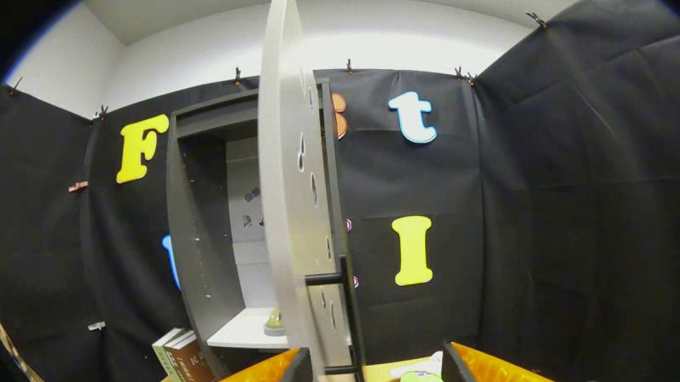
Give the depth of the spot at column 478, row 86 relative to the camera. 1.047 m
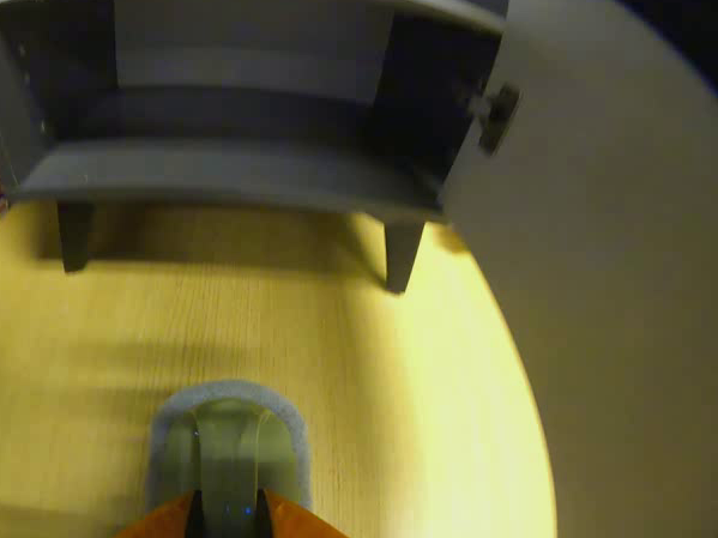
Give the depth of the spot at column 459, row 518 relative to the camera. 0.239 m
